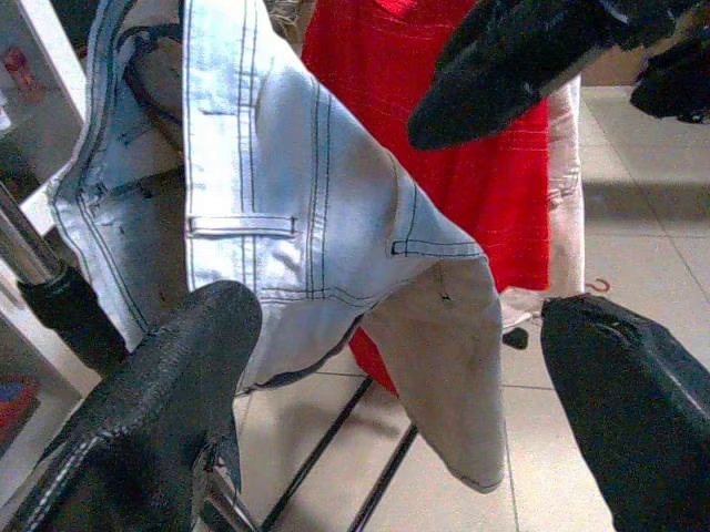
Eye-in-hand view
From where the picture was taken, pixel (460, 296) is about 32.3 centimeters away.
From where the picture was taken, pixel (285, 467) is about 88.3 centimeters away.
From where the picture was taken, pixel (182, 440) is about 6.8 centimeters away.
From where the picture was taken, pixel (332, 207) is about 25.4 centimeters away.
